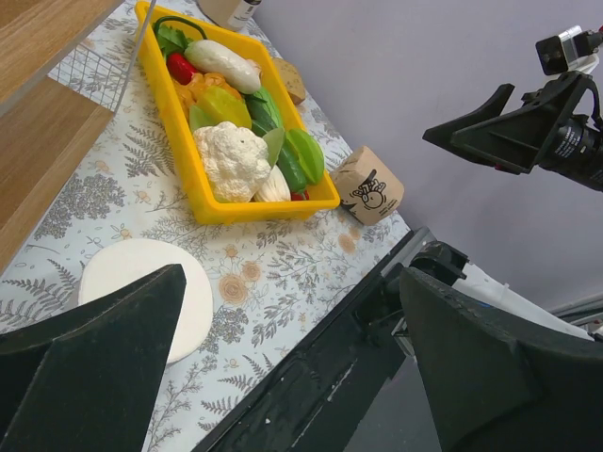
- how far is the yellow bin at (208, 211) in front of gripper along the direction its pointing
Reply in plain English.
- The yellow bin at (208, 211) lies ahead of the gripper tips, along the gripper axis, by 8.6 inches.
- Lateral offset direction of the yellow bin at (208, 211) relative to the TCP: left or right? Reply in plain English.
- The side of the gripper that the yellow bin at (208, 211) is on is the left.
